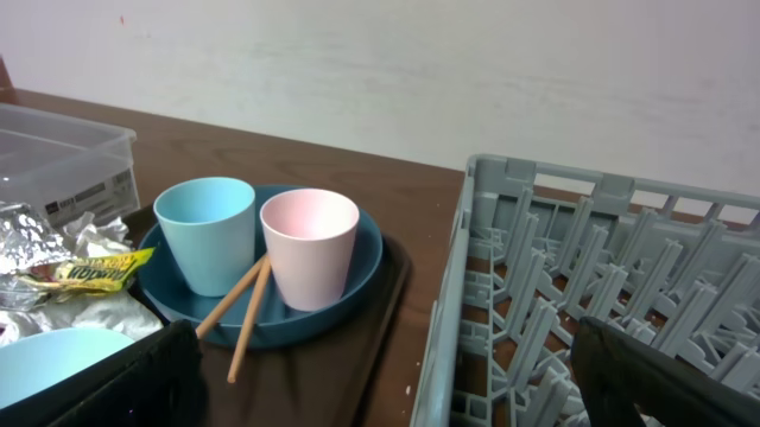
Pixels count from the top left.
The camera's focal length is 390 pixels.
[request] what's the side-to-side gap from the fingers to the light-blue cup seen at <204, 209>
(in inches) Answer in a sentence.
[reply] Compared with the fingertips, the light-blue cup seen at <204, 209> sits off to the side by 5.9 inches to the left.
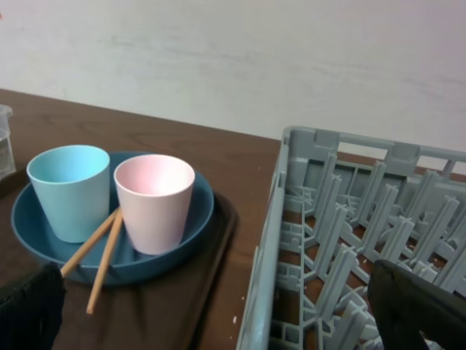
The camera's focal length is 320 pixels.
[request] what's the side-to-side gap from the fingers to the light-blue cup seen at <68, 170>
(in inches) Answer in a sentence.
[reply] Compared with the fingertips, the light-blue cup seen at <68, 170> sits off to the side by 5.9 inches to the left.
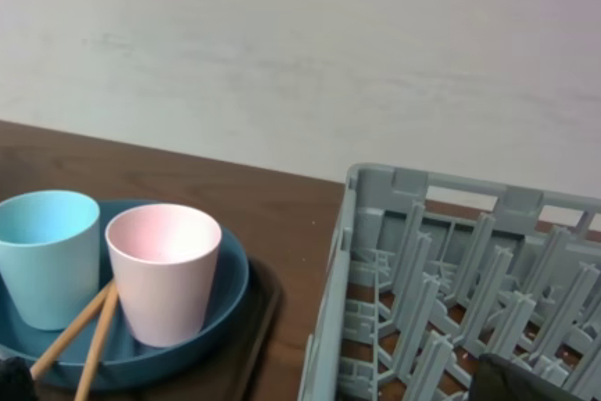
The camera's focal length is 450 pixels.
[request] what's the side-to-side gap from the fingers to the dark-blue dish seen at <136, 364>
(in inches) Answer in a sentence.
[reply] Compared with the fingertips, the dark-blue dish sits off to the side by 2.5 inches to the left.
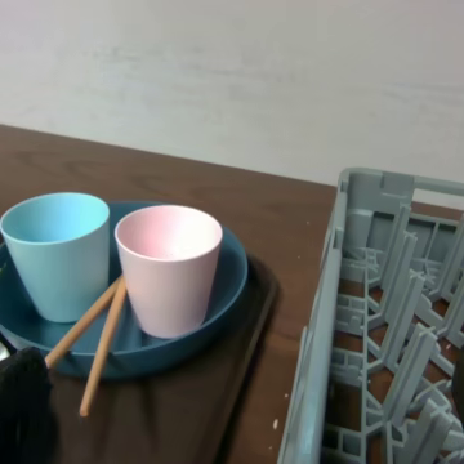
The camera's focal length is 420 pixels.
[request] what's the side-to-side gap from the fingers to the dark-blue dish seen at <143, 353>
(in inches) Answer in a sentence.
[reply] Compared with the fingertips, the dark-blue dish sits off to the side by 2.5 inches to the left.
